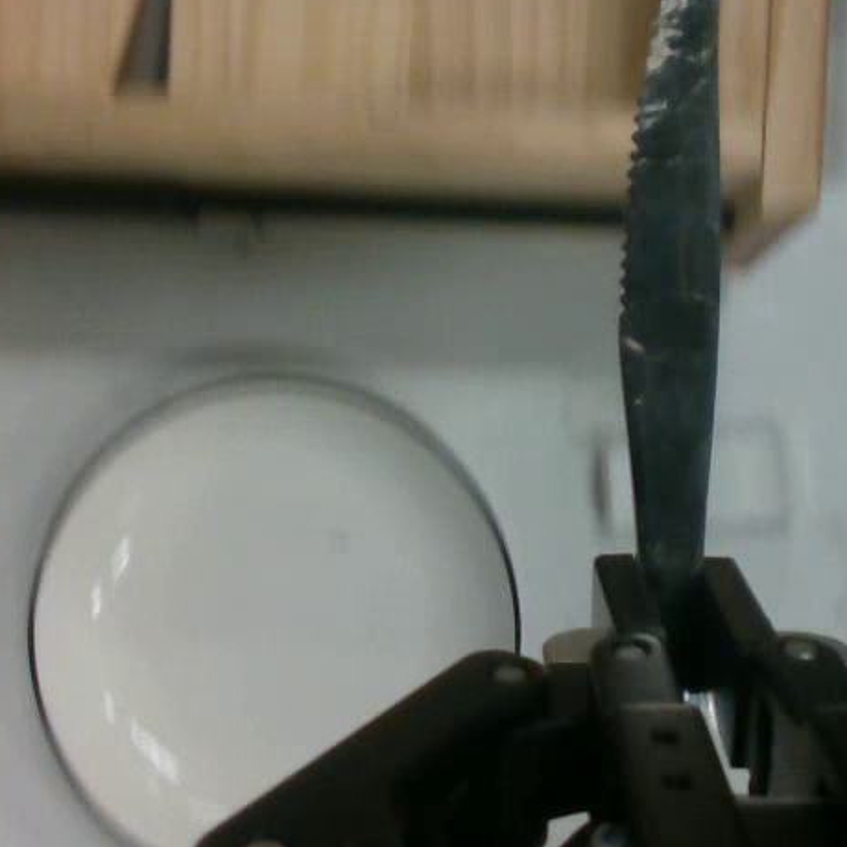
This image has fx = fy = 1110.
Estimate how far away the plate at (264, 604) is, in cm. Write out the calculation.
Actual size ≈ 17.6 cm
Edges: (42, 714), (452, 454)
Size in pixels = √((452 − 42)² + (714 − 454)²) = 485 px
Depth = focal length × actual size ÷ size in pixels = 1110 × 17.6 ÷ 485 = 40.3 cm
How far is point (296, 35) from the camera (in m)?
0.433
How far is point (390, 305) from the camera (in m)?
0.432
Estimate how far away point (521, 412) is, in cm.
42.7
